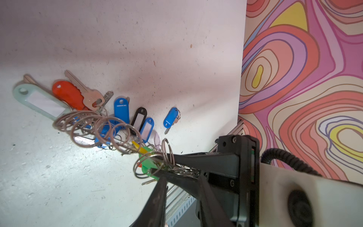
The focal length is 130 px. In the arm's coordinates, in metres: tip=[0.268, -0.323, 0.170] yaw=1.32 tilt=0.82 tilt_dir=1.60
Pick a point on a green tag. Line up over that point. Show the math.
Green tag: pixel (148, 164)
Going straight down, the gripper lands at: (108, 126)
Offset right in the image: about 0.001 m
Offset up in the image: about -0.008 m
Image right, in the arm's axes = (cos(yaw), sin(yaw)) = (cos(1.32), sin(1.32)) = (0.248, 0.969)
Image up, in the arm's axes = (-sin(yaw), cos(yaw)) = (-0.969, 0.248)
Move = offset right * image right + offset up * image up = 0.001 * (0.248, 0.969) + (-0.008) * (-0.969, 0.248) = (0.008, -0.001) m
New position = tip + move = (0.268, -0.323) + (0.008, -0.001) = (0.276, -0.324) m
Distance to move = sqrt(0.008^2 + (-0.001)^2) = 0.008 m
Lined up already (within 0.02 m)? 0.008 < 0.02, so yes
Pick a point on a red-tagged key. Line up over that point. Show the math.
Red-tagged key: pixel (67, 94)
Going straight down, the gripper lands at: (108, 126)
Offset right in the image: about -0.040 m
Offset up in the image: about 0.052 m
Image right, in the arm's axes = (cos(yaw), sin(yaw)) = (cos(1.32), sin(1.32)) = (0.248, 0.969)
Image up, in the arm's axes = (-sin(yaw), cos(yaw)) = (-0.969, 0.248)
Move = offset right * image right + offset up * image up = -0.040 * (0.248, 0.969) + 0.052 * (-0.969, 0.248) = (-0.060, -0.026) m
New position = tip + move = (0.268, -0.323) + (-0.060, -0.026) = (0.208, -0.349) m
Distance to move = sqrt((-0.060)^2 + (-0.026)^2) = 0.065 m
Lined up already (within 0.02 m)? 0.065 >= 0.02, so no
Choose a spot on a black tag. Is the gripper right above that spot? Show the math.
Black tag: pixel (139, 117)
Going straight down, the gripper lands at: (108, 126)
Offset right in the image: about 0.051 m
Offset up in the image: about 0.003 m
Image right, in the arm's axes = (cos(yaw), sin(yaw)) = (cos(1.32), sin(1.32)) = (0.248, 0.969)
Image up, in the arm's axes = (-sin(yaw), cos(yaw)) = (-0.969, 0.248)
Move = offset right * image right + offset up * image up = 0.051 * (0.248, 0.969) + 0.003 * (-0.969, 0.248) = (0.010, 0.050) m
New position = tip + move = (0.268, -0.323) + (0.010, 0.050) = (0.278, -0.273) m
Distance to move = sqrt(0.010^2 + 0.050^2) = 0.051 m
Lined up (within 0.02 m)? 0.051 >= 0.02, so no
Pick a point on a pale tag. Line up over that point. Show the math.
Pale tag: pixel (39, 101)
Going straight down, the gripper lands at: (108, 126)
Offset right in the image: about -0.066 m
Offset up in the image: about 0.046 m
Image right, in the arm's axes = (cos(yaw), sin(yaw)) = (cos(1.32), sin(1.32)) = (0.248, 0.969)
Image up, in the arm's axes = (-sin(yaw), cos(yaw)) = (-0.969, 0.248)
Move = offset right * image right + offset up * image up = -0.066 * (0.248, 0.969) + 0.046 * (-0.969, 0.248) = (-0.061, -0.053) m
New position = tip + move = (0.268, -0.323) + (-0.061, -0.053) = (0.207, -0.376) m
Distance to move = sqrt((-0.061)^2 + (-0.053)^2) = 0.081 m
Lined up already (within 0.02 m)? 0.081 >= 0.02, so no
